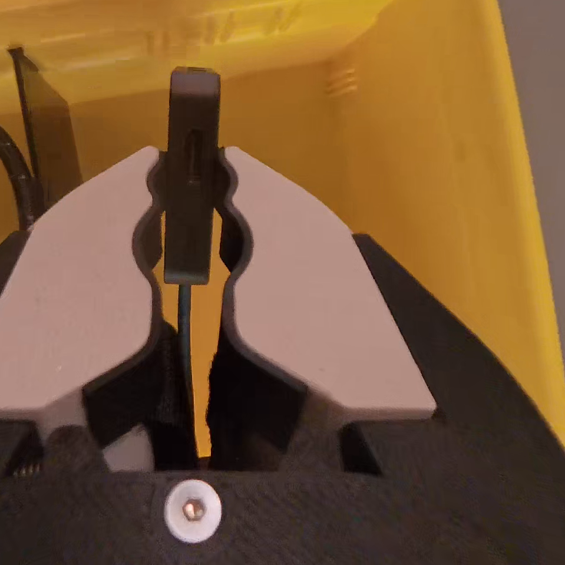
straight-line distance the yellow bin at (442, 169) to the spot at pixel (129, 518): 15.6cm
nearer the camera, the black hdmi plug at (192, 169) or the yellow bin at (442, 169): the black hdmi plug
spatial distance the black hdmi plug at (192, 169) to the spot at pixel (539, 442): 9.7cm
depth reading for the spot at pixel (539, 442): 7.3cm
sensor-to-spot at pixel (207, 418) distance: 24.9cm
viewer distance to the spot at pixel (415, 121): 18.0cm
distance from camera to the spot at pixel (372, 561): 5.6cm
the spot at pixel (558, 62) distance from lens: 26.2cm
